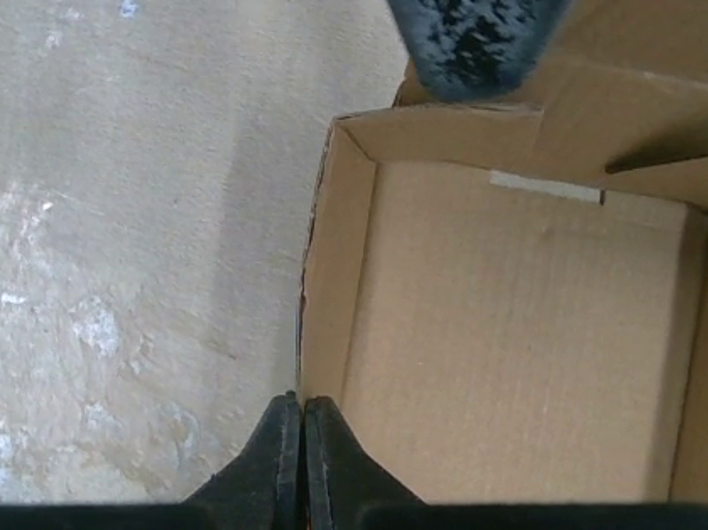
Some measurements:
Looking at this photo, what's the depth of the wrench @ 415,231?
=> Not in this picture
How far into the scene is the paper box @ 514,338, counting from the camera?
=> Approximately 0.189m
Distance, the point at 482,51 to the point at 536,257?
=> Approximately 0.112m
From this vantage point, how far off is the point at 678,221?
=> Approximately 0.192m
